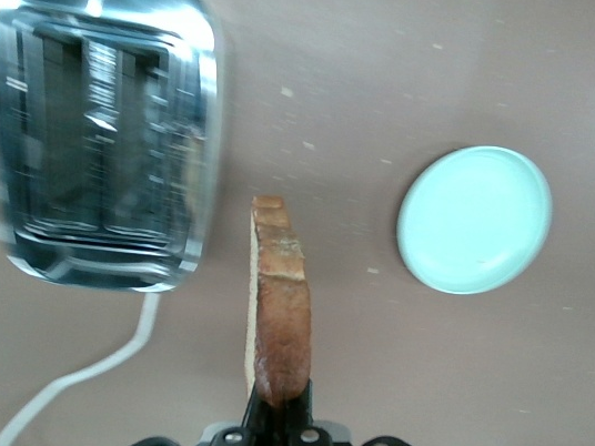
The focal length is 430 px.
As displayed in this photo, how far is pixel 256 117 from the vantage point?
0.501 metres

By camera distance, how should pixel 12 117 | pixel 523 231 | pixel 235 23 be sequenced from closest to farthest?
1. pixel 12 117
2. pixel 235 23
3. pixel 523 231

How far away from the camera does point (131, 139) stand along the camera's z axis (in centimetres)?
34.1

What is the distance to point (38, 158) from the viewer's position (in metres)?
0.324

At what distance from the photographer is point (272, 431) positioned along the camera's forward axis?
133 millimetres

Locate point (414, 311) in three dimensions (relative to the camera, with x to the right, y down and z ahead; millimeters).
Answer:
(166, 125, 601)

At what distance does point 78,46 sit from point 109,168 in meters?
0.086

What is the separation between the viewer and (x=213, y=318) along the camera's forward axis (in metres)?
0.577

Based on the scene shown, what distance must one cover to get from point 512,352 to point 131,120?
0.615 m

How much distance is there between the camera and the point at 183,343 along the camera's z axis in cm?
58.4

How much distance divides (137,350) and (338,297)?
28.1 centimetres

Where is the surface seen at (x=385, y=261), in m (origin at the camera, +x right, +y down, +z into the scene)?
(0.118, 0.052, 0.573)

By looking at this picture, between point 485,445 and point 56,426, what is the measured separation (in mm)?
672

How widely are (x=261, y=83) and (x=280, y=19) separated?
0.070 m

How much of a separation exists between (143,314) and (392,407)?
0.397m

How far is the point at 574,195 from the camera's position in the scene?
0.568 m

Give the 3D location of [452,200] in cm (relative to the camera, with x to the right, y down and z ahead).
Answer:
(19.9, -2.9, 54.9)

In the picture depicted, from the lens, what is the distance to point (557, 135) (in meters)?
0.540

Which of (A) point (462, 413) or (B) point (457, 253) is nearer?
(B) point (457, 253)

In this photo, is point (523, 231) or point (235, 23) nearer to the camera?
point (235, 23)

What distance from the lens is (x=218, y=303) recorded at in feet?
1.871

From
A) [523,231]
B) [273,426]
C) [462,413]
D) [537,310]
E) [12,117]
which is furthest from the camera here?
[462,413]
